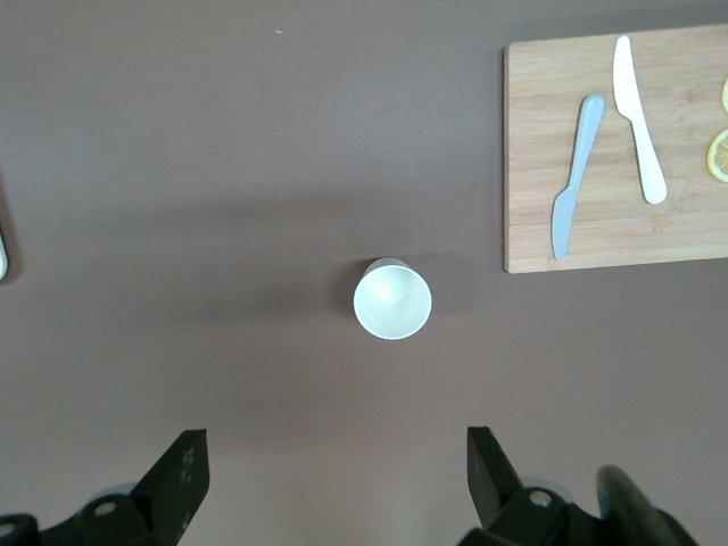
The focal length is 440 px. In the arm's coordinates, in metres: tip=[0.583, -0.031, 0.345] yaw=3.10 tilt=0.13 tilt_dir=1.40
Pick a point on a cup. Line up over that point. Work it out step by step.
Cup: at (393, 298)
Where the gripper would land: (358, 252)
Gap right in the picture ~ 0.038 m
Gap up in the picture ~ -0.053 m
Picture right, in the arm's axes = (cos(yaw), sin(yaw)) = (cos(3.10), sin(3.10)) = (-0.999, 0.042)
Picture up, in the arm's axes = (-sin(yaw), cos(yaw)) = (-0.042, -0.999)
Move = gap right * picture right + gap up * picture up = 0.038 * (-0.999, 0.042) + (-0.053) * (-0.042, -0.999) = (-0.036, 0.055) m
Target = tip + move = (0.583, -0.031) + (-0.036, 0.055) = (0.547, 0.024) m
Length of the move = sqrt((-0.036)**2 + 0.055**2) = 0.066 m
Lined up to begin with (within 0.02 m)? 0.066 >= 0.02, so no
